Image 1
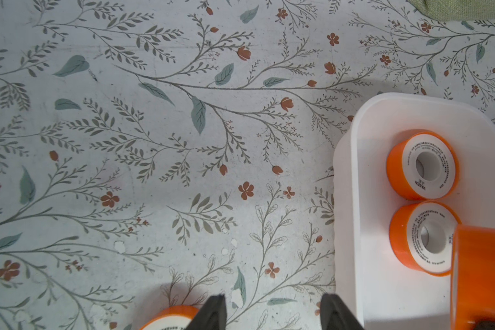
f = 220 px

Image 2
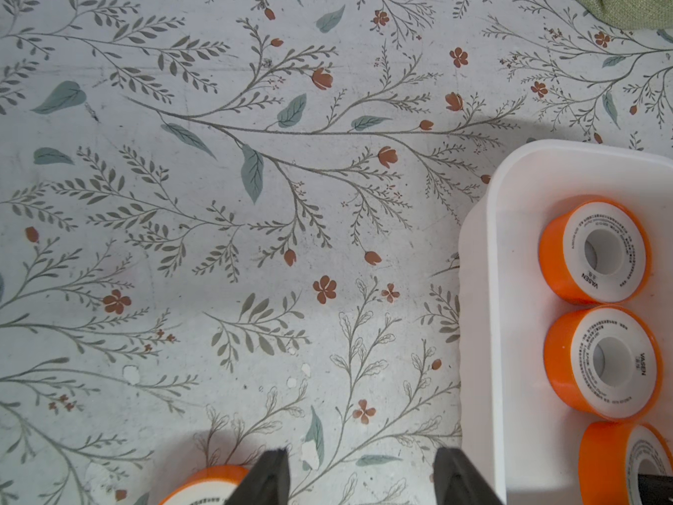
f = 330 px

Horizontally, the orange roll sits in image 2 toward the right.
